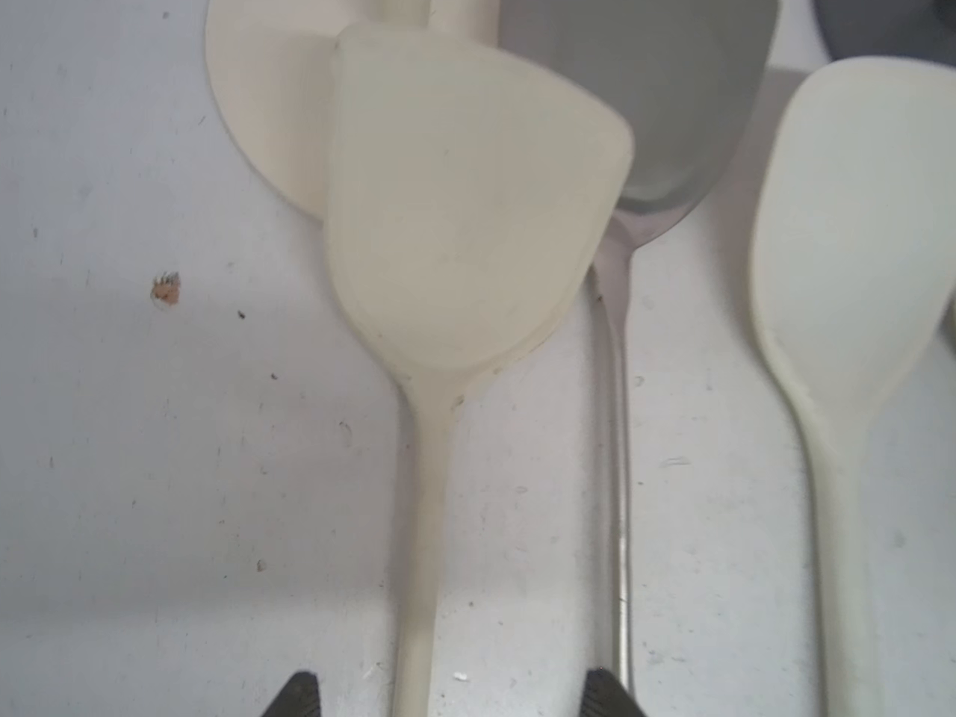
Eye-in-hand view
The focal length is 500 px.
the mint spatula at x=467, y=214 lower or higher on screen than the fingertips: higher
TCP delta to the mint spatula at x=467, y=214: right: 14 millimeters, then up: 64 millimeters, then forward: 115 millimeters
